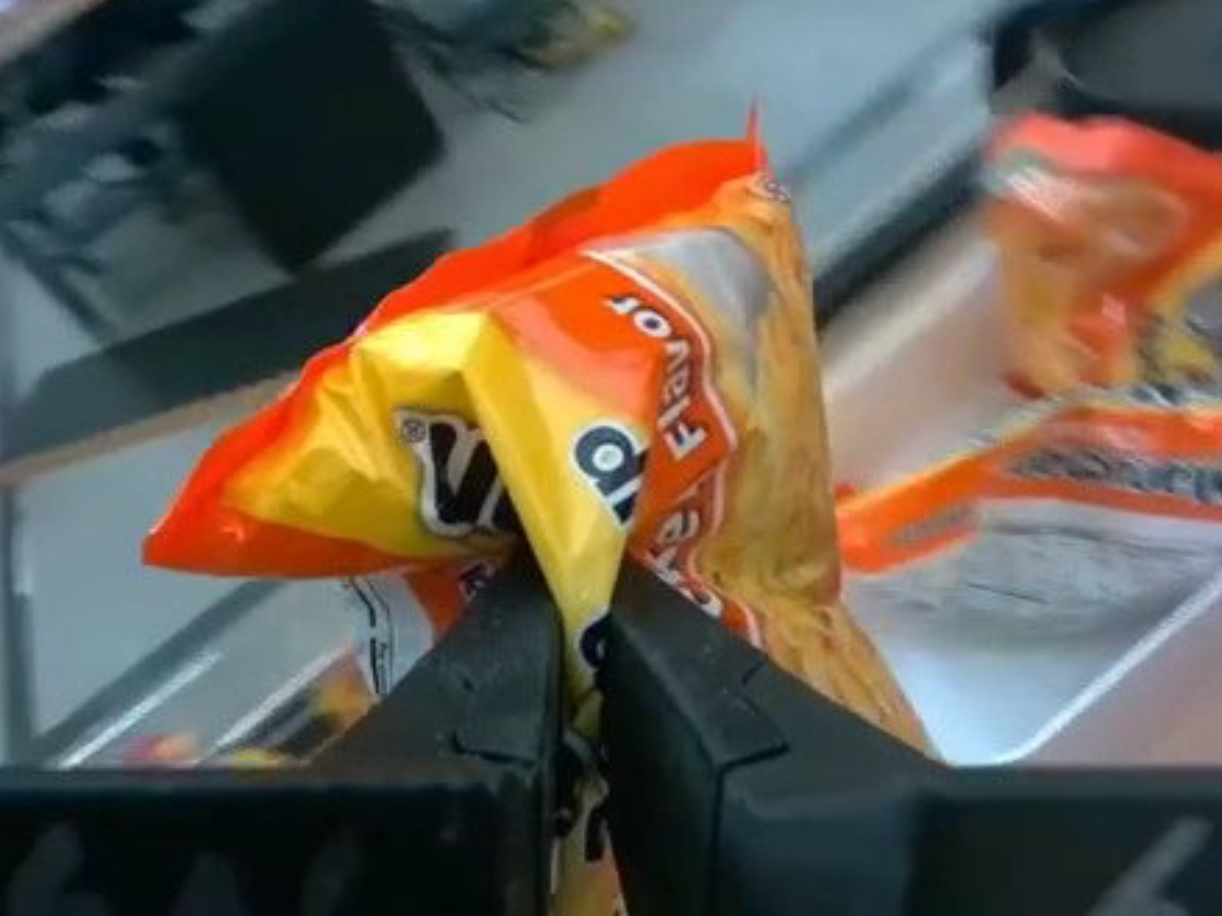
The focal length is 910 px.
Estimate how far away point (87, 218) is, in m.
3.024
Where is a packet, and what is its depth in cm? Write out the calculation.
Location: (1131, 485)
Opposite edges: (1076, 394), (1132, 616)
Size in pixels = √((1132 − 1076)² + (616 − 394)²) = 229 px
Physical size ≈ 6.0 cm
Depth = focal length × physical size / size in pixels = 910 × 6.0 / 229 = 23.8 cm
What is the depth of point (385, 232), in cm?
266.7
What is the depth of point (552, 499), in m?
0.093
